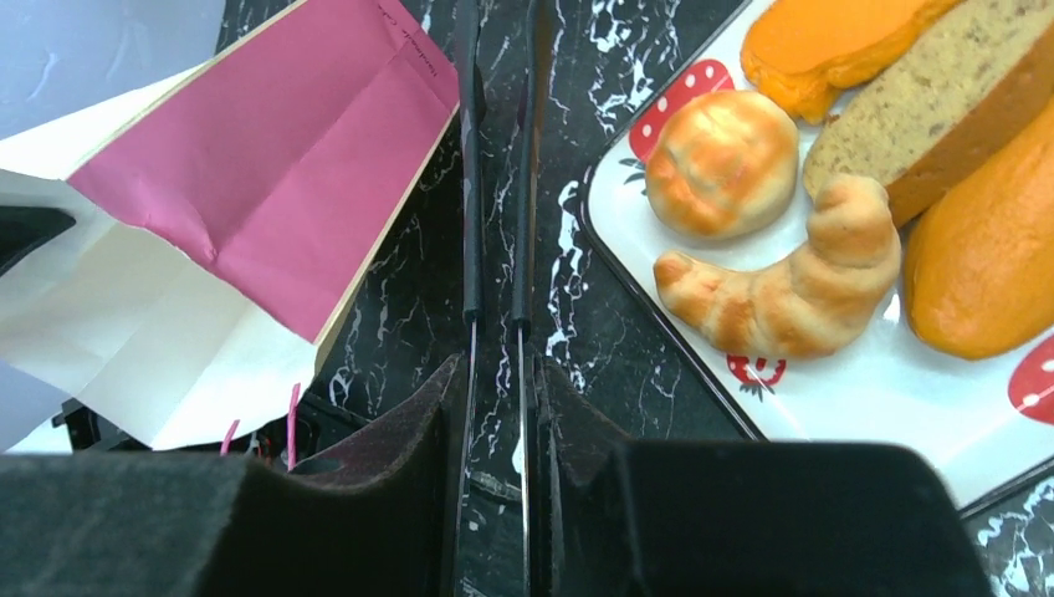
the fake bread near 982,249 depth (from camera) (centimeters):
20.6
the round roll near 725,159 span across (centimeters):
7.5
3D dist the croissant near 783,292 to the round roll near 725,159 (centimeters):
7.3
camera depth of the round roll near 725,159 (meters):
0.265
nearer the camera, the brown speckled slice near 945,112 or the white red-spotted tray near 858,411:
brown speckled slice
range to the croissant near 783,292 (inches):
9.4
